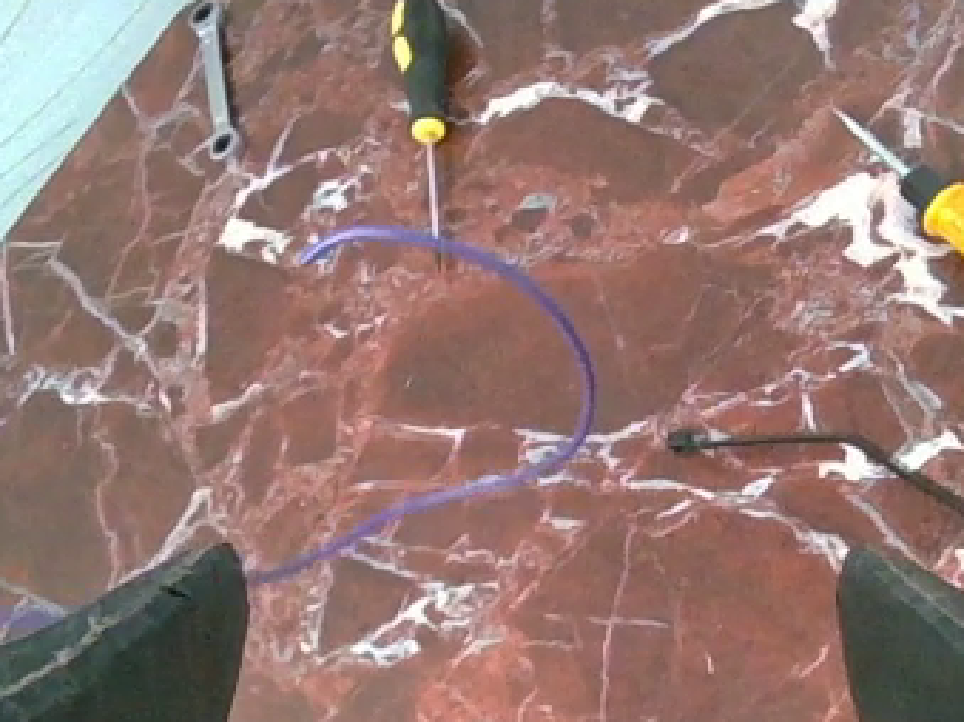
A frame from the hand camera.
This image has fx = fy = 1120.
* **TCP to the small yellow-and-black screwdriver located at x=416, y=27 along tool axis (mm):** 384
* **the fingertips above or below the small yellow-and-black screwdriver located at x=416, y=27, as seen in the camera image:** below
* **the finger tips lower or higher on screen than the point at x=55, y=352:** lower
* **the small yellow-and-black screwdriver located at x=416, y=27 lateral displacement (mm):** left by 55
